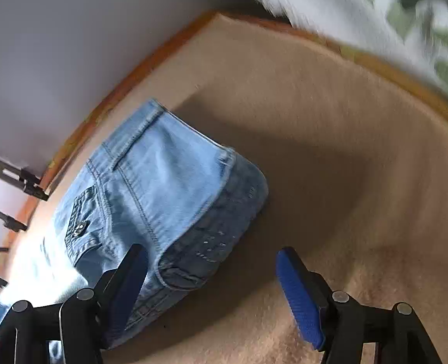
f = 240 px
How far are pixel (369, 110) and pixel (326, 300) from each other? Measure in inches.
Roughly 5.6 in.

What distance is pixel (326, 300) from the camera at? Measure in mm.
Roughly 67 mm.

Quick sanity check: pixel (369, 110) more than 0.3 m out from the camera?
No.

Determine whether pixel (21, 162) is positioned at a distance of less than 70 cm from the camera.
Yes.

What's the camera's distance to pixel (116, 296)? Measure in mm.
Roughly 71 mm.

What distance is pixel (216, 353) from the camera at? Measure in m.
Roughly 0.124 m.

